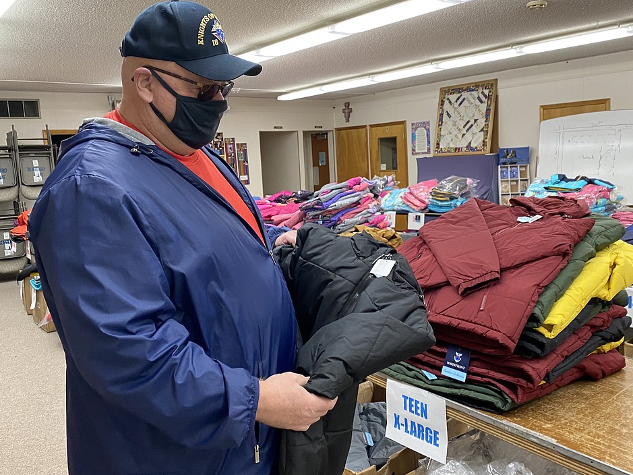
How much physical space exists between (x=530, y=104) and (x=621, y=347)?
6888mm

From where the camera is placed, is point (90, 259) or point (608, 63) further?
point (608, 63)

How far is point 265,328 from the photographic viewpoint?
112 centimetres

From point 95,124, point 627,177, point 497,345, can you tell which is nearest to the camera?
point 95,124

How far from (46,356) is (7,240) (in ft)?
14.5

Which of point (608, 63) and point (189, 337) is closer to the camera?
point (189, 337)

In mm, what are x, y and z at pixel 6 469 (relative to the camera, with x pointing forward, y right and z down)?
(2982, -1700, 1272)

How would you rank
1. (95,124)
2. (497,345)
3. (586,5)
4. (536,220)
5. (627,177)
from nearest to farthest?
(95,124) → (497,345) → (536,220) → (586,5) → (627,177)

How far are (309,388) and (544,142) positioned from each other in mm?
7663

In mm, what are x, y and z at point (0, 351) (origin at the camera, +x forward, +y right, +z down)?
(4983, -2897, 1049)

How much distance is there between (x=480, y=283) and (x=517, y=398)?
1.10ft

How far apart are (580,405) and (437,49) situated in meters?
5.65

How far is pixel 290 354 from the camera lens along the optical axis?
4.04 ft

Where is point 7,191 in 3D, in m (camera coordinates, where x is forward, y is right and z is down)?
(8.28, -4.72, -0.71)

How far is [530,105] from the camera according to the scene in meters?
8.08

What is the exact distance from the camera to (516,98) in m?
8.24

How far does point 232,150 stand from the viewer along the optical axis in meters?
10.7

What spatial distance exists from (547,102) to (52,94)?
7.88m

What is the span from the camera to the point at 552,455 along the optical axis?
1253 mm

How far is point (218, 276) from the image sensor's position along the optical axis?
3.37 ft

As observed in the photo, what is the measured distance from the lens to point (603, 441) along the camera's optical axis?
1.24 meters

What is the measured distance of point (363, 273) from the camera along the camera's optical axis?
4.31 feet

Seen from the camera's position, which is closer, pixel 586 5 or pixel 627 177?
pixel 586 5
